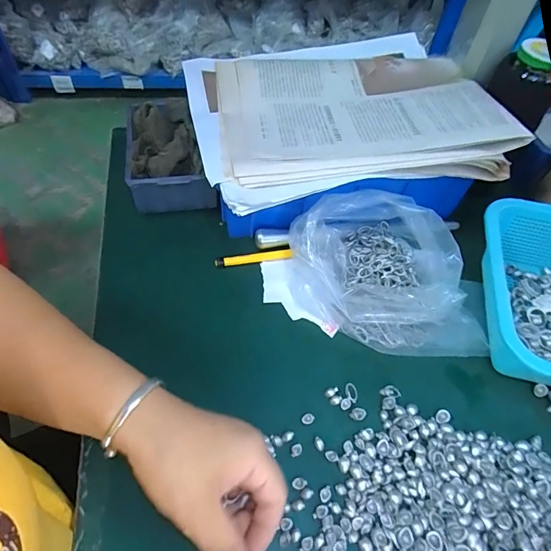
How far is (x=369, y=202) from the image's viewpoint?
389 millimetres

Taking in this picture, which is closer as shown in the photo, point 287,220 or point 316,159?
point 316,159

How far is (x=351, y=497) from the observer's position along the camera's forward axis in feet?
0.974

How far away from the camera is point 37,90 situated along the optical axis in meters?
1.936

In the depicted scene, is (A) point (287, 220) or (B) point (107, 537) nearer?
(B) point (107, 537)

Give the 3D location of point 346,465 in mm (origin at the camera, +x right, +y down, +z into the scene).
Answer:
(56, 149, 310)

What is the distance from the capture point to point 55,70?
1.873m

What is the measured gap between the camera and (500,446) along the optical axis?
321 mm

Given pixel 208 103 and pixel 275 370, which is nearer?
pixel 275 370

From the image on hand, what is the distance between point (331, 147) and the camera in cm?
36.1

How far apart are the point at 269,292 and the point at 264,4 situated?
156.7 cm

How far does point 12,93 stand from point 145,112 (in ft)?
6.558

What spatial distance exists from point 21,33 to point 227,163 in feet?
7.218

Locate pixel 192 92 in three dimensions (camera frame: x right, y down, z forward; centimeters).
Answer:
(-8.9, -19.6, 42.3)

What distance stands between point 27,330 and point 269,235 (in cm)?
23.9

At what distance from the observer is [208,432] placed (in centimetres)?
23.8

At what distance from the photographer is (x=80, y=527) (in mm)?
275

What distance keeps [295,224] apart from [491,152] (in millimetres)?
191

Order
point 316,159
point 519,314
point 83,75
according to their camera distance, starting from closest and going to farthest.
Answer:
point 316,159, point 519,314, point 83,75

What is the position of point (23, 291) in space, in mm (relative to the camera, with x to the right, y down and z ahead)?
(-178, 11, 279)

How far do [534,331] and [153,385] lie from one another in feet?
1.170

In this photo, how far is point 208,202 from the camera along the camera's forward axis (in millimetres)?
451

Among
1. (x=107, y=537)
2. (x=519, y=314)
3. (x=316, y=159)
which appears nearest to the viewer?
(x=107, y=537)
